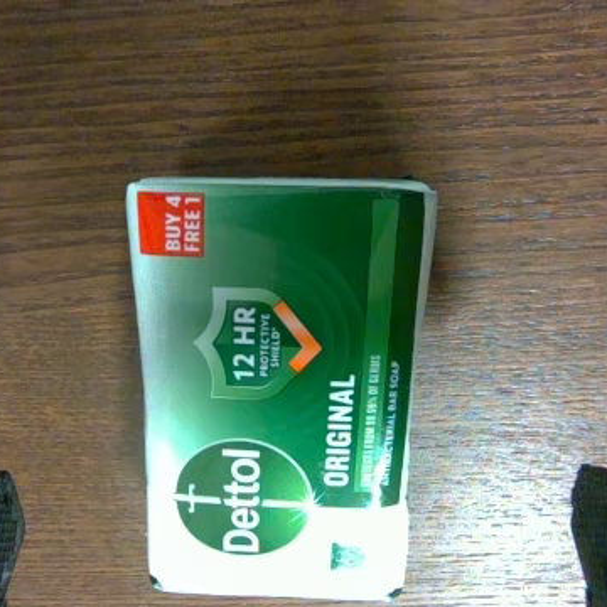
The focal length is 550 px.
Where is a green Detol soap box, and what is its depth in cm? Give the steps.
Location: (280, 262)
Opposite edges: (145, 388), (412, 388)
Size in the image = 412 − 145 = 267 px
Physical size ≈ 5.1 cm
Depth = focal length × physical size ÷ size in the image = 550 × 5.1 ÷ 267 = 10.5 cm
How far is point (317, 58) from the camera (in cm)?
11.5
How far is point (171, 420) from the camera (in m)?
0.11
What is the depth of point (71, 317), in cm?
13.3
